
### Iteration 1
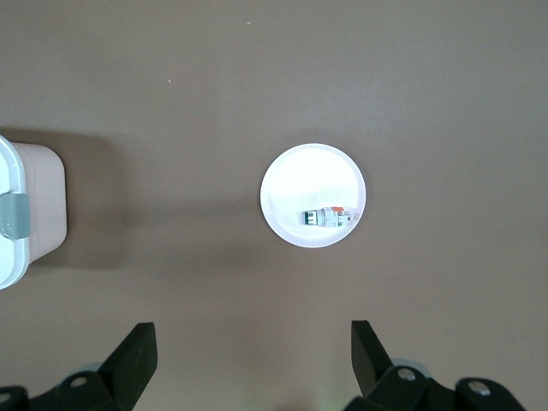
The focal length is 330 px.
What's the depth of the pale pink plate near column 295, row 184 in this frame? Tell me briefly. Around 0.591 meters.

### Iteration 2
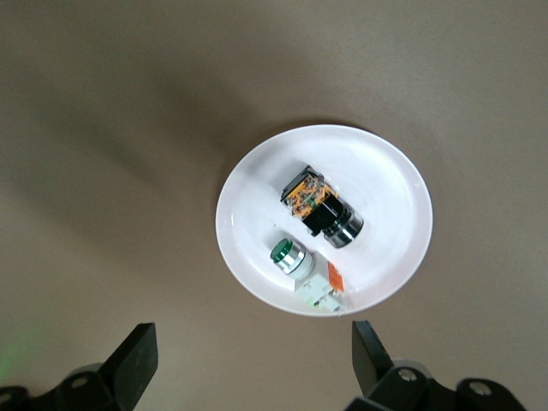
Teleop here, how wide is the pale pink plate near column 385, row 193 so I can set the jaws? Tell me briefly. Maybe 0.185 meters.
